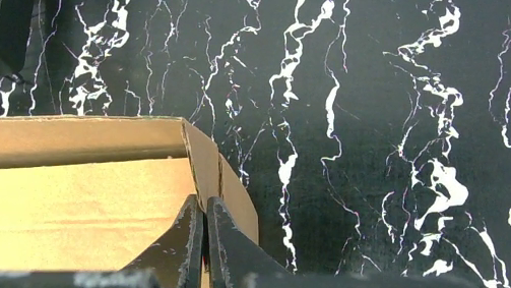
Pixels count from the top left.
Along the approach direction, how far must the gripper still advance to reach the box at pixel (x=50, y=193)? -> 2.4 centimetres
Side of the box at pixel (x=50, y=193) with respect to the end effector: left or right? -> Left
